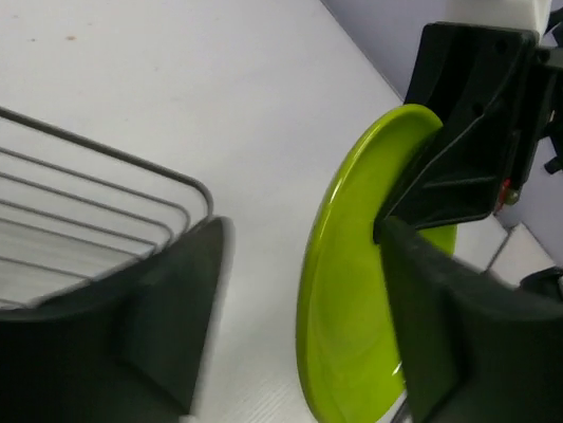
Fingertips to the plate at column 361, row 286: how far (centimetres)? Number only. Answer: 6.6
